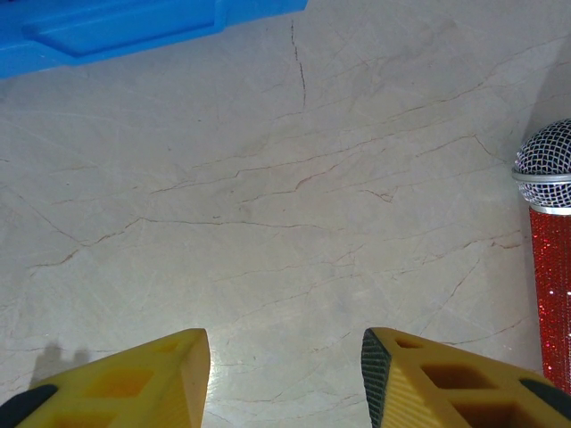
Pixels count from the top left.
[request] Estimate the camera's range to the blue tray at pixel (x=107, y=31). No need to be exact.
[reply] 14 cm
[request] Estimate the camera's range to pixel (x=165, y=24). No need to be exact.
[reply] 15 cm
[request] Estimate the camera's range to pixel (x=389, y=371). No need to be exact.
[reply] 7 cm
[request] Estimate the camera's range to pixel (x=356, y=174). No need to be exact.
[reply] 21 cm
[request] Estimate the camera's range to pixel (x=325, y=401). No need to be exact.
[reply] 23 cm
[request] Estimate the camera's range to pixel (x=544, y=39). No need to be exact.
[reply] 20 cm
